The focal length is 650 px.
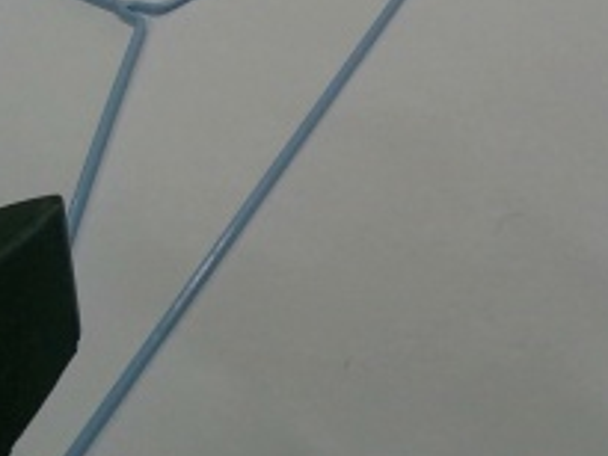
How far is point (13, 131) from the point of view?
27.4 centimetres

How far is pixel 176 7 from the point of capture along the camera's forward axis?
0.304 m

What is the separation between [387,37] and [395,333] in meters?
0.138

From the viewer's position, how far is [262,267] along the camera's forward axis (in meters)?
0.227

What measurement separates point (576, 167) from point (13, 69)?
0.807 feet

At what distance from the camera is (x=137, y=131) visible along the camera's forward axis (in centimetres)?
26.7

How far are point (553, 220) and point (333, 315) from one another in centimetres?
8.4

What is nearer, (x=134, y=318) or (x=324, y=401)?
(x=324, y=401)

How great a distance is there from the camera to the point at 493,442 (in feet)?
0.620

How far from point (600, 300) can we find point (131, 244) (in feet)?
0.535

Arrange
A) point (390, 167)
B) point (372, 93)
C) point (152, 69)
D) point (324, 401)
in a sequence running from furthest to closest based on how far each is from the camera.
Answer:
point (152, 69) → point (372, 93) → point (390, 167) → point (324, 401)

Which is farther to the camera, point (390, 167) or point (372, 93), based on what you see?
point (372, 93)

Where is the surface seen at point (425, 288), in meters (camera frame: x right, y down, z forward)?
(0.041, 0.020, 0.216)

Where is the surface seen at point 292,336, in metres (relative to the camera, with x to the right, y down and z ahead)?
(-0.004, 0.035, 0.213)

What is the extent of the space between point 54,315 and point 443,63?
0.220 m

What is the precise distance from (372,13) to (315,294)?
0.141 m

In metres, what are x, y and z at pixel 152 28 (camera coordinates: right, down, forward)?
(-0.070, -0.094, 0.299)

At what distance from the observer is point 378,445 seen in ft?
0.632

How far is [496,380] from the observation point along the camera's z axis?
198 millimetres

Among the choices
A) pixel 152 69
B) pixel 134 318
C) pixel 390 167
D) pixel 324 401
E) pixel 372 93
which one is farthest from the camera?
pixel 152 69

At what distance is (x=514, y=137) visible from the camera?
24.4cm

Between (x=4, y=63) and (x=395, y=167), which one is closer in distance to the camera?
(x=395, y=167)

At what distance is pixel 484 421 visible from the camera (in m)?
0.192
